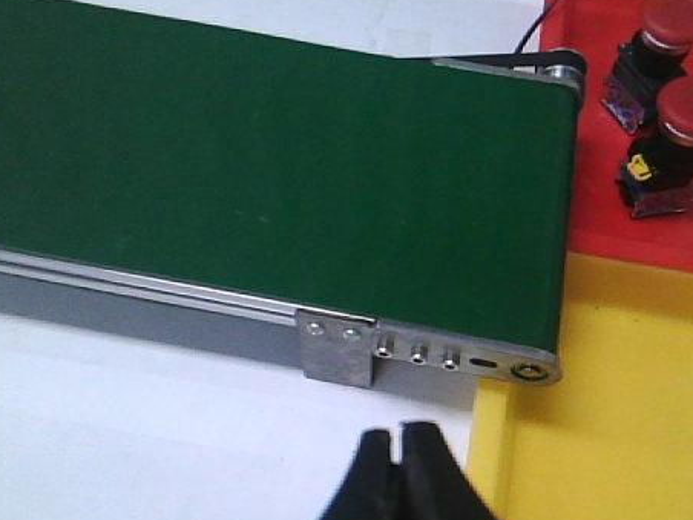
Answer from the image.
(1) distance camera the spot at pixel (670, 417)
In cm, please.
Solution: 36.1 centimetres
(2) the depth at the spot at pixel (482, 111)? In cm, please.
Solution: 37.3 centimetres
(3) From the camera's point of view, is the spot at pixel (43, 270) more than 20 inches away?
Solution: nope
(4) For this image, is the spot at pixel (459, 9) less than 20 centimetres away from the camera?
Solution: nope
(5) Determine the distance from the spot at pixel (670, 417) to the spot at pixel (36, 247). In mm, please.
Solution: 303 millimetres
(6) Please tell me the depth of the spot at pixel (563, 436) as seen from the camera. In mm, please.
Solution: 357 millimetres
